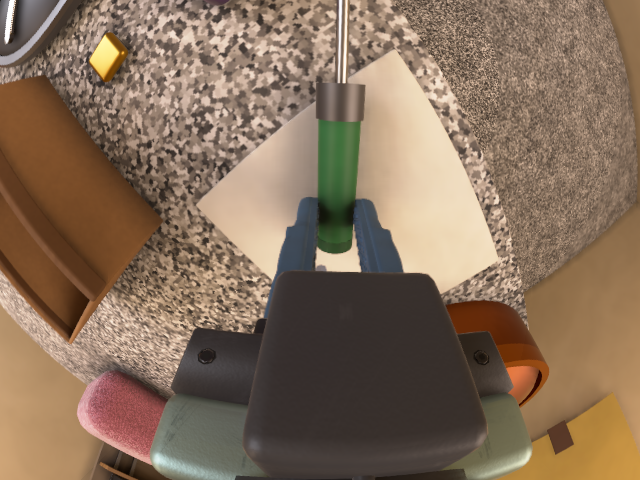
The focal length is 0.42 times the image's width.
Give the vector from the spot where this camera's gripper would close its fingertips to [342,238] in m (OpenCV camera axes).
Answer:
(0.004, 0.018, 0.002)

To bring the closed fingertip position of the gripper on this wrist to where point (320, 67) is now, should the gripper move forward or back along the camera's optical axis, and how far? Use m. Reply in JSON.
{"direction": "back", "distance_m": 0.023}

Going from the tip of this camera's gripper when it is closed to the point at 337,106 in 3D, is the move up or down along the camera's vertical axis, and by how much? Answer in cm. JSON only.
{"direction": "up", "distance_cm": 4.8}

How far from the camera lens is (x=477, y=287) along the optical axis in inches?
9.30

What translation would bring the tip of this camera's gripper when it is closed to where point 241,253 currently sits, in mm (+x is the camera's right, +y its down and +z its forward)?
(-76, 30, 53)

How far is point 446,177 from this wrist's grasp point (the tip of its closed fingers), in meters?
0.085

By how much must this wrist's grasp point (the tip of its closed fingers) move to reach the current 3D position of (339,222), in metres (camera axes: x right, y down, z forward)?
(0.002, 0.008, -0.005)

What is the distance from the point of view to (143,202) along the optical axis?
190 mm

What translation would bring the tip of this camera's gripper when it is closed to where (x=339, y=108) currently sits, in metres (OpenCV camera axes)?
(0.000, -0.047, -0.042)

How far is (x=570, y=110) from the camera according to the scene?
715 millimetres

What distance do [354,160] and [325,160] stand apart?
0.016 meters

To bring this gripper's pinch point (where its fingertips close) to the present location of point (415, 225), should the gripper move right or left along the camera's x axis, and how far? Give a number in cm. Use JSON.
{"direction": "right", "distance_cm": 6.3}

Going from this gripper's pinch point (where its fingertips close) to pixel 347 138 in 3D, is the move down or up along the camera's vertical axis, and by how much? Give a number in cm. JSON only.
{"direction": "up", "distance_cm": 3.5}

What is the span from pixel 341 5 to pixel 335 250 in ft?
0.476

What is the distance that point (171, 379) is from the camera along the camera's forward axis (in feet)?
1.198

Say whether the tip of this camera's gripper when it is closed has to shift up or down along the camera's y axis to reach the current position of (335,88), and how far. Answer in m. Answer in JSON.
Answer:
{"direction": "up", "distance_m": 0.056}

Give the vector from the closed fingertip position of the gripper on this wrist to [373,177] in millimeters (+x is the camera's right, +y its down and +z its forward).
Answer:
(26, -24, 12)

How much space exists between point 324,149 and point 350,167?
17 mm

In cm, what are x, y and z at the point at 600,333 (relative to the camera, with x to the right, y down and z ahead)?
(136.2, 45.4, 75.1)

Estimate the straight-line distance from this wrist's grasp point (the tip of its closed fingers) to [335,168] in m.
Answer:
0.031
